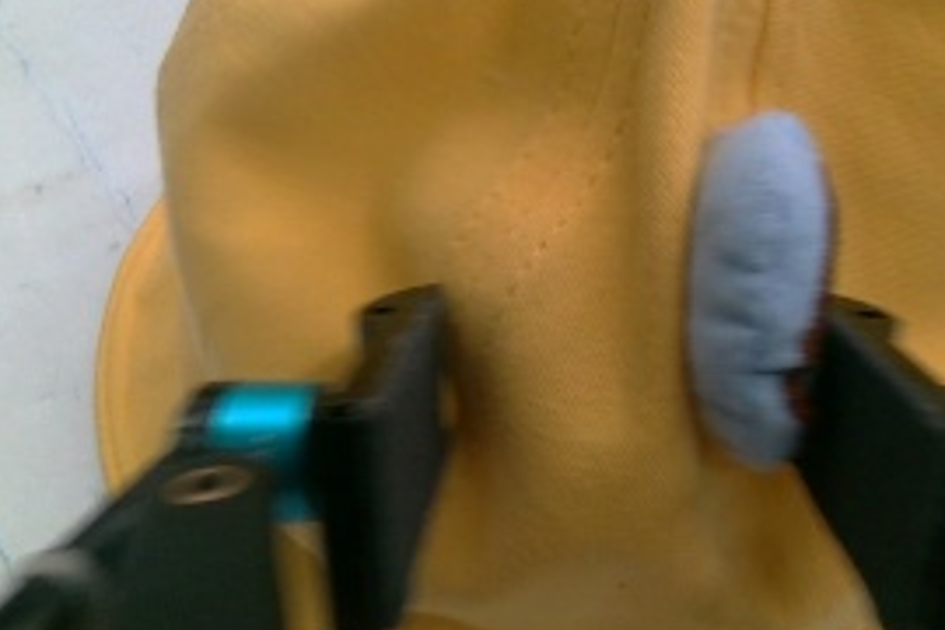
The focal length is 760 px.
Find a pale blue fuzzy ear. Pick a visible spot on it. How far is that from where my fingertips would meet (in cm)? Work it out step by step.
Where the fingertips would meet: at (607, 361), depth ≈ 11.4 cm
Pale blue fuzzy ear: at (757, 285), depth ≈ 8.0 cm
Forward = object depth − fingertip depth = 8.0 − 11.4 = -3.4 cm
Right of the fingertips ≈ 1.3 cm
Down from the fingertips ≈ -1.0 cm
Distance = √(forward² + right² + down²) = √((-3.4)² + 1.3² + (-1.0)²) = 3.8 cm
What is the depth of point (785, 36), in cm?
9.1
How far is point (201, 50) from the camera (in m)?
0.097
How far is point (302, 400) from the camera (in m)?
0.077
